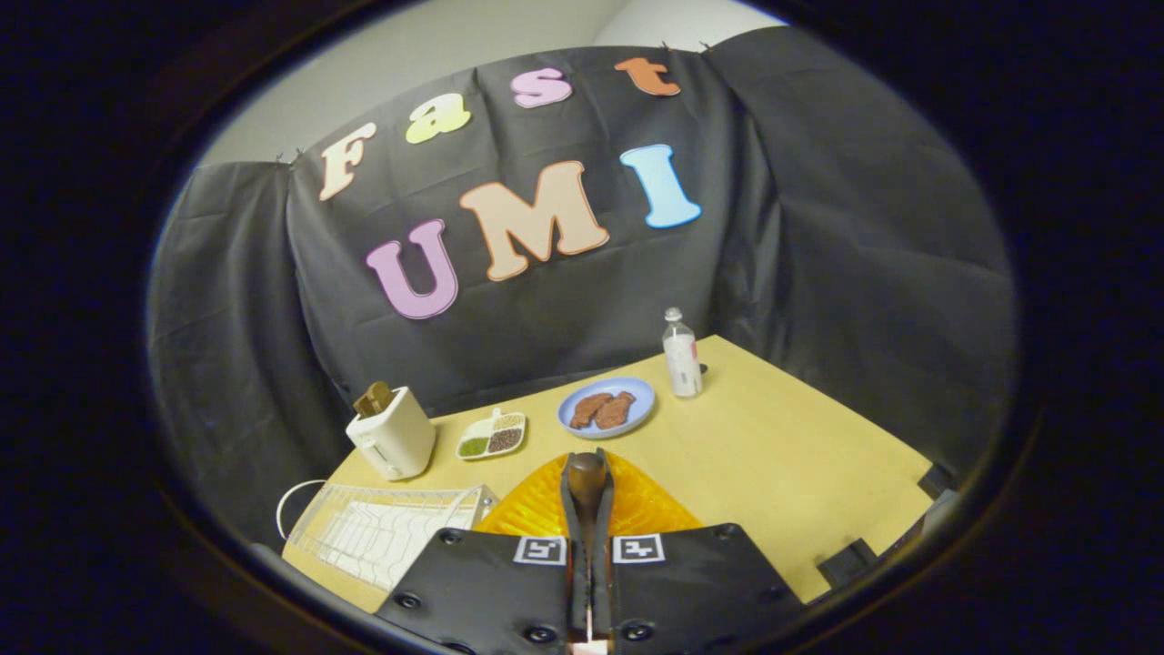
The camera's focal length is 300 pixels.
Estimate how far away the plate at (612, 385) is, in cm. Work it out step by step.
True span ≈ 20.3 cm
Edges: (559, 421), (654, 395)
Span in the image = √((654 - 559)² + (421 - 395)²) = 98 px
Distance from the camera = focal length × true span / span in the image = 300 × 20.3 / 98 = 62.1 cm
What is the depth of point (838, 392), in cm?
76.3
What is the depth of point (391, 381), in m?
0.868
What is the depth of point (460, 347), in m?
0.858
